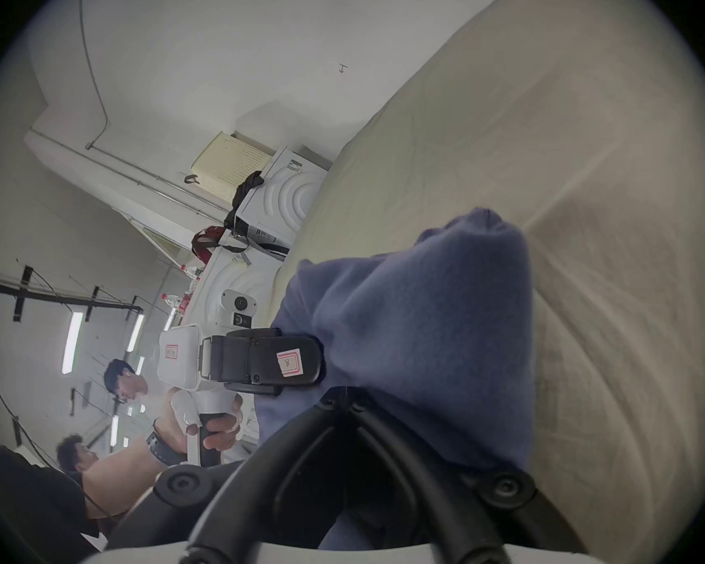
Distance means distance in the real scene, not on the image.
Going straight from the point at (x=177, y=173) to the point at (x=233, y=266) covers 1.569 m.
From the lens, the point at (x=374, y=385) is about 0.100 m away.
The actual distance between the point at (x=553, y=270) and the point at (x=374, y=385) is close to 0.094 m.
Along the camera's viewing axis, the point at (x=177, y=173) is 1.644 m out.
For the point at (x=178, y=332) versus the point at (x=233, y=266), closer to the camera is the point at (x=178, y=332).
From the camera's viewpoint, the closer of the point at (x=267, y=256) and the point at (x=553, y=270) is the point at (x=553, y=270).
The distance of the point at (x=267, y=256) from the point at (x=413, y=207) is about 1.022 m.
